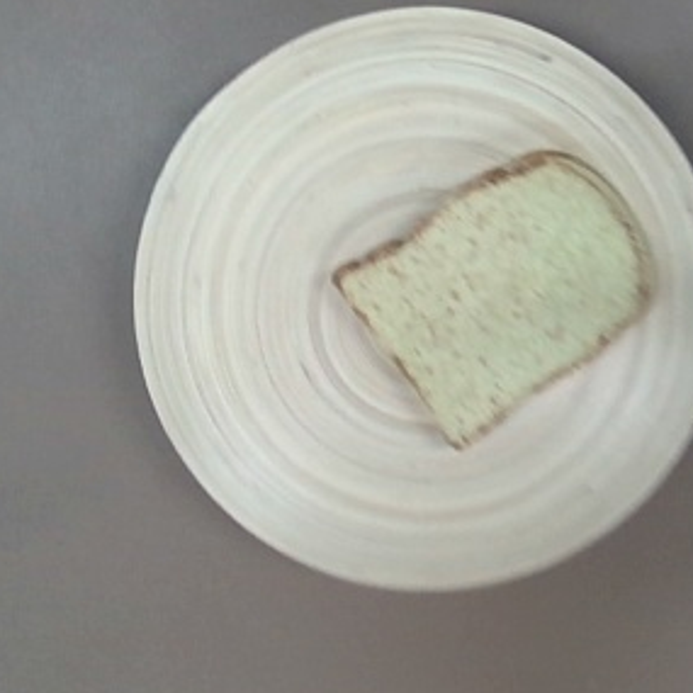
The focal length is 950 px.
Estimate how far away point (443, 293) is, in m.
0.497
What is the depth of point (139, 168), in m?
0.499
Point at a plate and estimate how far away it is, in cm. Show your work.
Pixel: (339, 139)
Endpoints: (220, 93), (635, 507)
Span in the image = √((635 − 220)² + (507 − 93)²) = 586 px
Actual span ≈ 31.8 cm
Depth = focal length × actual span / span in the image = 950 × 31.8 / 586 = 51.6 cm
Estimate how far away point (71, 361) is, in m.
0.526
